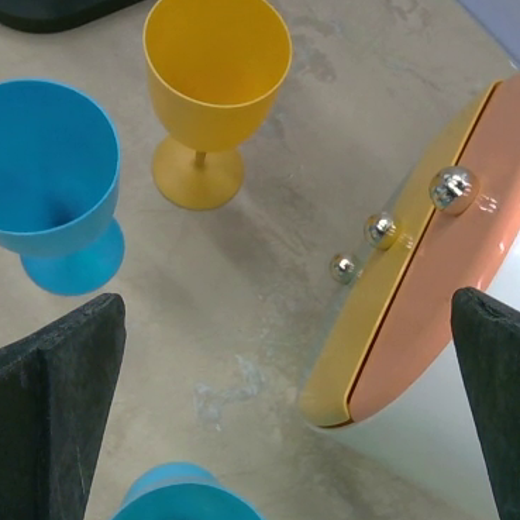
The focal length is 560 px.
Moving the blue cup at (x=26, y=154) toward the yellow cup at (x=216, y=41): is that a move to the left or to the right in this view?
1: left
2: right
2

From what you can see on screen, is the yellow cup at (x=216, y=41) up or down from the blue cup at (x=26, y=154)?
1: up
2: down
1

